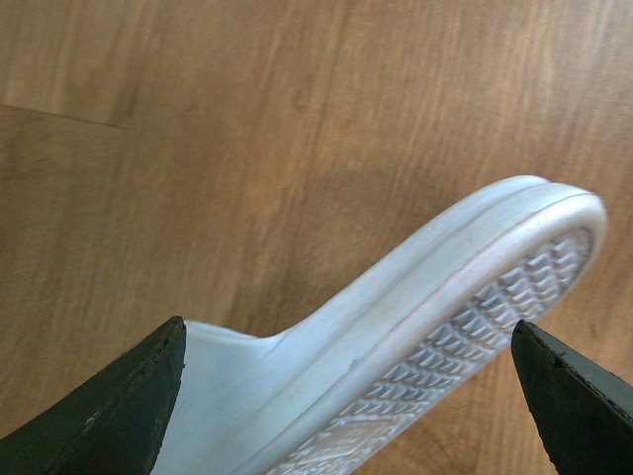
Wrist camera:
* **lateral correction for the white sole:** left
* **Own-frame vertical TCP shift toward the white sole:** down
